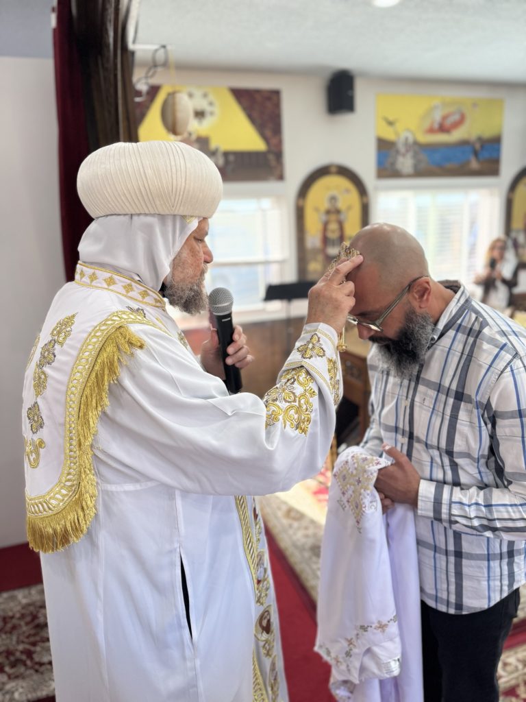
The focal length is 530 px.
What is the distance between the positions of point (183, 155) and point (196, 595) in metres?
1.08

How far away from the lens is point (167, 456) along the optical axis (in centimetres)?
114

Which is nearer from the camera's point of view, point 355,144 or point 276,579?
point 276,579

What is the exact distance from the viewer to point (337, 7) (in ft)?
13.1

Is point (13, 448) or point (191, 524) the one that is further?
point (13, 448)

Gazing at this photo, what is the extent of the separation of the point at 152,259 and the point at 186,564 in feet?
2.43

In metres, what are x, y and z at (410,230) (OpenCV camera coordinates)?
(2.00, -1.64, 7.12)

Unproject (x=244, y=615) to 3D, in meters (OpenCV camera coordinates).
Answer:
(-0.05, 0.70, 1.40)

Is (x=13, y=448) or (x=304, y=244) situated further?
(x=304, y=244)

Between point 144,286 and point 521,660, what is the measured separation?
2316 mm

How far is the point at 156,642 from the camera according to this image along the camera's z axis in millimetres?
1277

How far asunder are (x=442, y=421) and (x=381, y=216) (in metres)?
5.98

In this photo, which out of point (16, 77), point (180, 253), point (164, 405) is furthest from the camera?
point (16, 77)

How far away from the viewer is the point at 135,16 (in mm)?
2342

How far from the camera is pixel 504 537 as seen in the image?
1.37 metres

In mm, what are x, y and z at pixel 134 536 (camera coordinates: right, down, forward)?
(-298, 429, 1218)

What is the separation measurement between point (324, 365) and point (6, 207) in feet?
8.26

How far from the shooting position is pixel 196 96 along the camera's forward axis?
5621mm

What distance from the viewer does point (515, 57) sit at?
5809mm

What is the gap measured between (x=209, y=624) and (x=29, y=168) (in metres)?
2.68

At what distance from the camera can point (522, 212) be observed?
7.74 meters

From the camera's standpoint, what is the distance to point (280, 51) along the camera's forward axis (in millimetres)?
5098

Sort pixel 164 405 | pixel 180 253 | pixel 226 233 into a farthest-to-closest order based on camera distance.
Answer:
pixel 226 233 > pixel 180 253 > pixel 164 405
